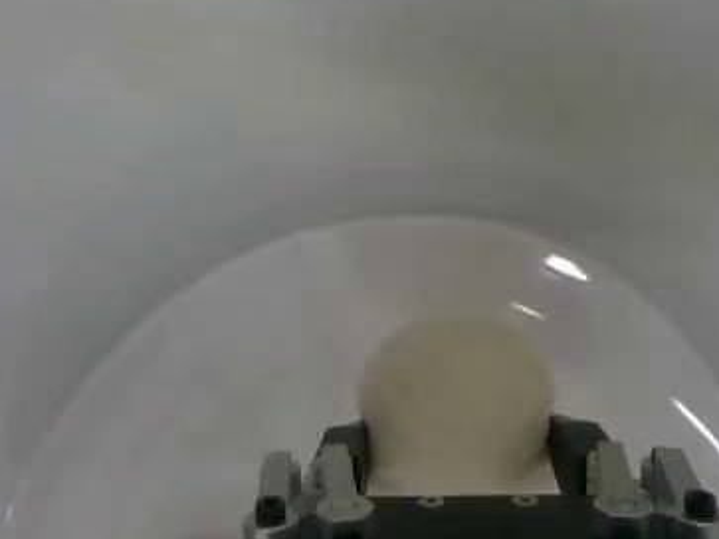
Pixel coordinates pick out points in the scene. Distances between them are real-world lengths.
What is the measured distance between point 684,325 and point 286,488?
0.643 feet

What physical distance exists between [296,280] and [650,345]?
14.9cm

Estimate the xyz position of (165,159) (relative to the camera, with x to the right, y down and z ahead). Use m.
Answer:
(-0.073, -0.041, 0.258)

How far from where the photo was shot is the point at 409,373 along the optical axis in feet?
0.76

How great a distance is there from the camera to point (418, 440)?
22.2 cm

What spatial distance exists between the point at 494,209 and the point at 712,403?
126mm

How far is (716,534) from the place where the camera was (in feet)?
0.44

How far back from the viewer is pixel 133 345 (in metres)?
0.25

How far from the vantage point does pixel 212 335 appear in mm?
252

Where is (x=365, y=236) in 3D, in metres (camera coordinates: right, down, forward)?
(0.003, -0.013, 0.261)

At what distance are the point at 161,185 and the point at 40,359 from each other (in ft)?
0.26

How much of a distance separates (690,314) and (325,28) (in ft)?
0.64

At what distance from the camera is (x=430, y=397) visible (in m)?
0.23

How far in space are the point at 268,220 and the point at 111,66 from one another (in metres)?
0.08

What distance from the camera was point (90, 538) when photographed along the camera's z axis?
24.8cm

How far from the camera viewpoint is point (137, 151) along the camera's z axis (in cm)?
25.7

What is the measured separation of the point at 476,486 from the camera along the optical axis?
0.705ft

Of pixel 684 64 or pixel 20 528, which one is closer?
pixel 20 528

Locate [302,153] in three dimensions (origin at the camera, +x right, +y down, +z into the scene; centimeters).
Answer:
(-2.2, -4.5, 26.2)
